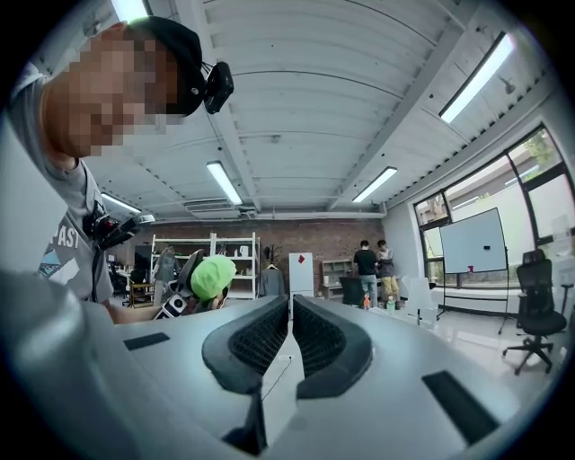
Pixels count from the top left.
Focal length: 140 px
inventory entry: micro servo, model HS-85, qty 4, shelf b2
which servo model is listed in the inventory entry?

hs-85

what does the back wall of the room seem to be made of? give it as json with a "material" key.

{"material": "brick"}

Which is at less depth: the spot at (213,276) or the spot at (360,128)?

The spot at (213,276) is in front.

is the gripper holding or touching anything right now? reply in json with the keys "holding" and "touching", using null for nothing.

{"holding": null, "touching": null}

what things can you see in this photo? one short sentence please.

there's a person in a cap, a bright green round thing, white shelves, a whiteboard, a black office chair, ceiling lights and a couple of people in the back.

